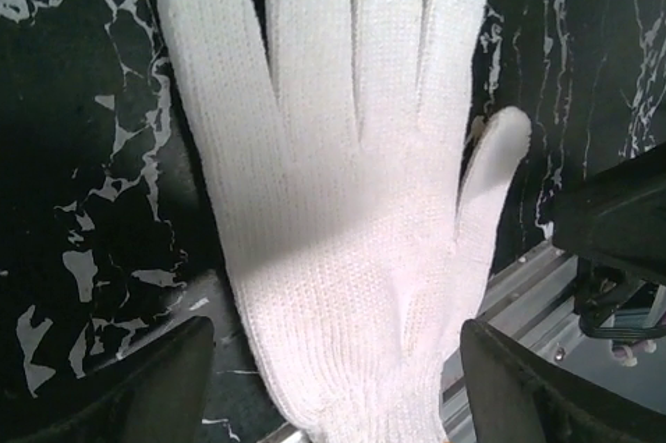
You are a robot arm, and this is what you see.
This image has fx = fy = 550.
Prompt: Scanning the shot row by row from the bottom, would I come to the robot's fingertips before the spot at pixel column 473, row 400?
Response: no

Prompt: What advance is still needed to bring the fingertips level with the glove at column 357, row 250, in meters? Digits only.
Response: 0.042

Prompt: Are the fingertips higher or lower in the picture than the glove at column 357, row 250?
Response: lower

